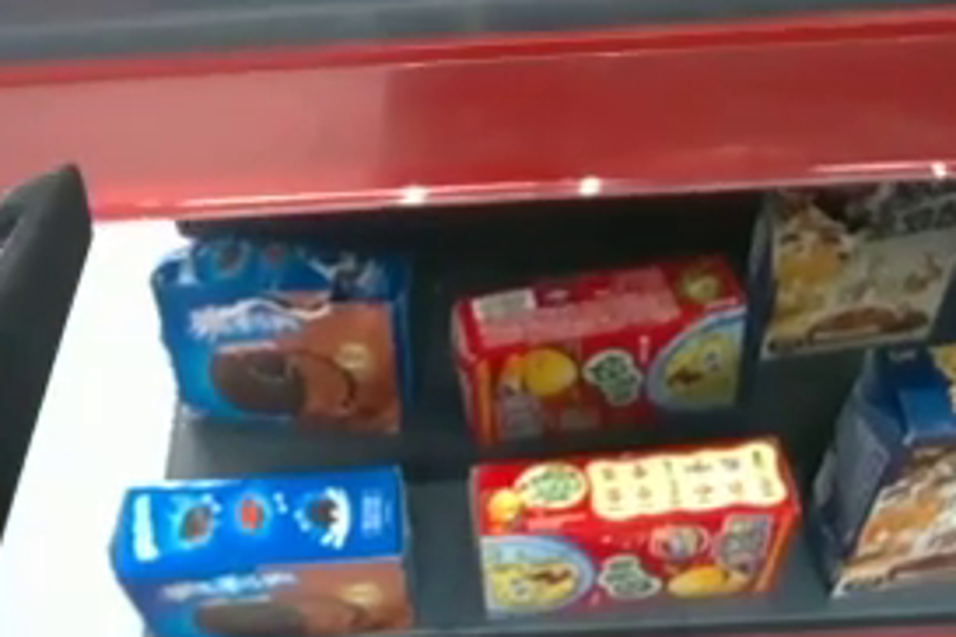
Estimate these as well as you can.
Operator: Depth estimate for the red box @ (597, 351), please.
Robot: 23.9 inches
